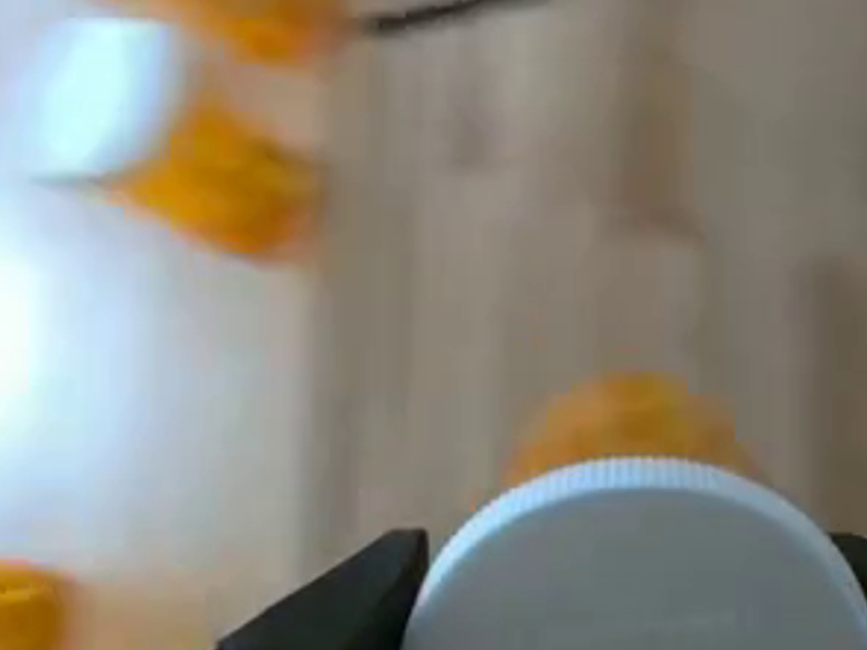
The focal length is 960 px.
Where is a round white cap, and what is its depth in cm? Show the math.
Location: (113, 66)
Edge pixels: (105, 19), (105, 175)
Apparent size = 175 - 19 = 156 px
Physical size: about 4.0 cm
Depth = focal length * physical size / apparent size = 960 * 4.0 / 156 = 24.6 cm
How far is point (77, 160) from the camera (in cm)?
22.8
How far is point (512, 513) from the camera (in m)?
0.09
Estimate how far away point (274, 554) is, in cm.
39.7
